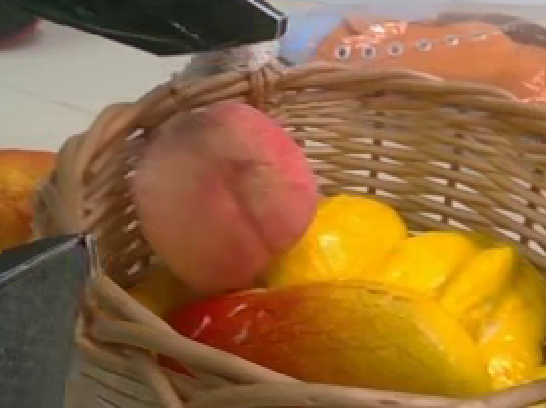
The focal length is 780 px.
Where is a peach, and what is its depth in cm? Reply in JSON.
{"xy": [223, 196], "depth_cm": 25.5}
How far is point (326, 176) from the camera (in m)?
0.330
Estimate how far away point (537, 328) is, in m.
0.264
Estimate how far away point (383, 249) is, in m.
0.295
